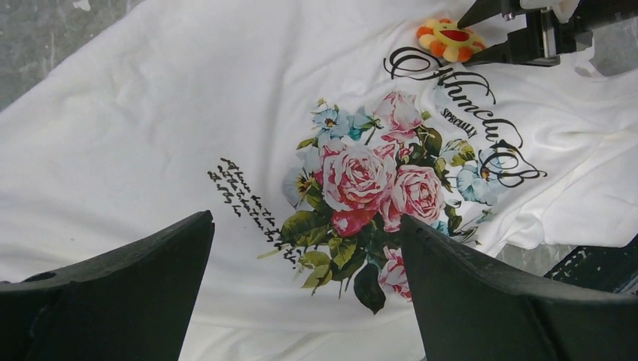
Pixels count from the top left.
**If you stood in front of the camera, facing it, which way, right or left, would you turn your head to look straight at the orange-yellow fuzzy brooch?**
left

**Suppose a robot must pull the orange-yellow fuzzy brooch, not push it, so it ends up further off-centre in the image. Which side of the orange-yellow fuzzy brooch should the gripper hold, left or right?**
right

